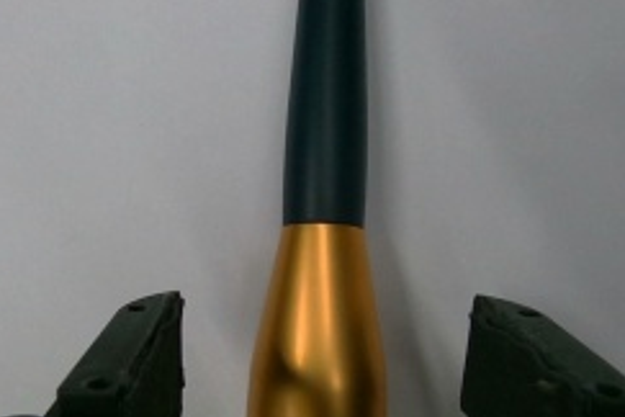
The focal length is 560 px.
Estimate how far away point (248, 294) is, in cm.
12.8
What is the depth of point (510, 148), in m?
0.120
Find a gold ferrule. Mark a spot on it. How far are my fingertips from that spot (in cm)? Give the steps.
Where the fingertips would meet: at (313, 323), depth: about 11.2 cm
Gold ferrule: at (317, 395), depth: about 10.5 cm
Forward = object depth - fingertip depth = 10.5 - 11.2 = -0.7 cm
Right of the fingertips: about 0.0 cm
Down from the fingertips: about 1.3 cm
Straight-line distance = sqrt(forward^2 + right^2 + down^2) = sqrt((-0.7)^2 + 0.0^2 + 1.3^2) = 1.5 cm
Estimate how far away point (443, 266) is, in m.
0.123
